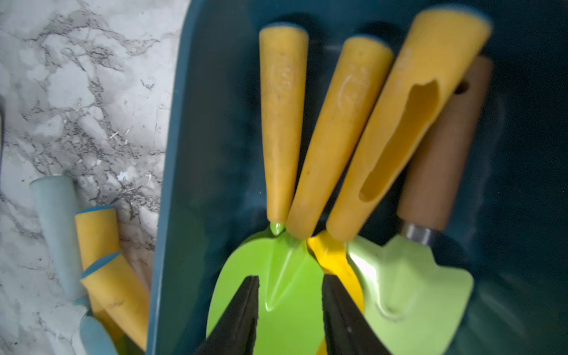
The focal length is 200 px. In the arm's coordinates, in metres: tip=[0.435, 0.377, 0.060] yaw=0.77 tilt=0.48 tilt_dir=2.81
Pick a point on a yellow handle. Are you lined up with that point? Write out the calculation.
Yellow handle: at (365, 58)
Going straight down, the gripper lands at: (296, 262)
Offset right in the image ~ 0.034 m
Offset up in the image ~ 0.100 m
Image right, in the arm's axes = (cos(yaw), sin(yaw)) = (cos(0.77), sin(0.77)) = (0.718, 0.696)
Image up, in the arm's axes = (-sin(yaw), cos(yaw)) = (-0.696, 0.718)
Move = offset right * image right + offset up * image up = 0.034 * (0.718, 0.696) + 0.100 * (-0.696, 0.718) = (-0.045, 0.095) m
Target = tip + move = (0.435, 0.377) + (-0.045, 0.095) = (0.390, 0.472) m
Distance to move = sqrt((-0.045)**2 + 0.095**2) = 0.105 m
Lined up (within 0.02 m)? 0.105 >= 0.02, so no
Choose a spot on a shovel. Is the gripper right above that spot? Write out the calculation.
Shovel: at (417, 293)
Going straight down, the gripper lands at: (296, 262)
Offset right in the image ~ 0.067 m
Offset up in the image ~ -0.011 m
Image right, in the arm's axes = (cos(yaw), sin(yaw)) = (cos(0.77), sin(0.77)) = (0.718, 0.696)
Image up, in the arm's axes = (-sin(yaw), cos(yaw)) = (-0.696, 0.718)
Move = offset right * image right + offset up * image up = 0.067 * (0.718, 0.696) + (-0.011) * (-0.696, 0.718) = (0.056, 0.039) m
Target = tip + move = (0.435, 0.377) + (0.056, 0.039) = (0.491, 0.416) m
Distance to move = sqrt(0.056**2 + 0.039**2) = 0.068 m
Lined up (within 0.02 m)? 0.068 >= 0.02, so no
